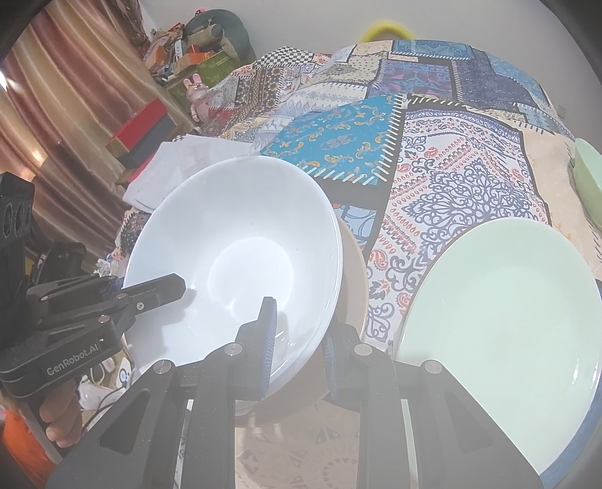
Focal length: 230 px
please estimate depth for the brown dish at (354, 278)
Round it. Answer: 5 inches
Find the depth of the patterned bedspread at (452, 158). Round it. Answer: 7 inches
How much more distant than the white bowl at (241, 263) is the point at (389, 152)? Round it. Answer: 2 inches
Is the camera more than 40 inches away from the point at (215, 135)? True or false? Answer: false
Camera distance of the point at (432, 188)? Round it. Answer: 7 inches
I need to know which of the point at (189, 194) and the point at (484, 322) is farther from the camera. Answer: the point at (189, 194)
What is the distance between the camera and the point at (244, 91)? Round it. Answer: 29 inches
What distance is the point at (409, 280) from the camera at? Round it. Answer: 6 inches
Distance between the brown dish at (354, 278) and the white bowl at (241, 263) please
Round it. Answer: 3 inches
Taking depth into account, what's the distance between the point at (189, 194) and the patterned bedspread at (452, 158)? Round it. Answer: 9 inches
